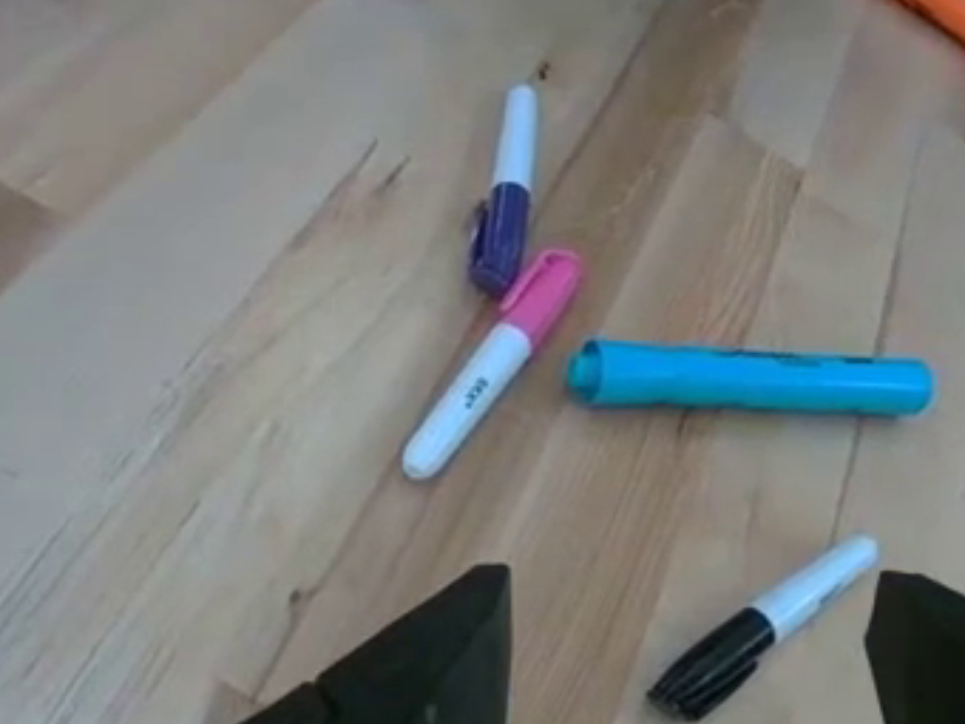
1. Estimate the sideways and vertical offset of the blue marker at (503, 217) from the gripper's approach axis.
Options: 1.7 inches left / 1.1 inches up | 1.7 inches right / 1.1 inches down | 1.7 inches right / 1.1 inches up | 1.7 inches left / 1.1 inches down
1.7 inches left / 1.1 inches up
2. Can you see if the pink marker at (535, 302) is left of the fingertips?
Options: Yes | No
Yes
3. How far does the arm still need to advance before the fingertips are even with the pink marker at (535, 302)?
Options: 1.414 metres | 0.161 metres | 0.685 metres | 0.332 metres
0.161 metres
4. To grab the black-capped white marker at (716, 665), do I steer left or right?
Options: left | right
right
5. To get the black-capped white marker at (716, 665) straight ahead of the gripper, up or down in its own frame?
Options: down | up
down
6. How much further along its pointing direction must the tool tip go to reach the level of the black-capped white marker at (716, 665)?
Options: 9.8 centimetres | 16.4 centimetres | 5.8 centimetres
9.8 centimetres
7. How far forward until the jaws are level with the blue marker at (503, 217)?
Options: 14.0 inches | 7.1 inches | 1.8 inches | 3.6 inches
7.1 inches
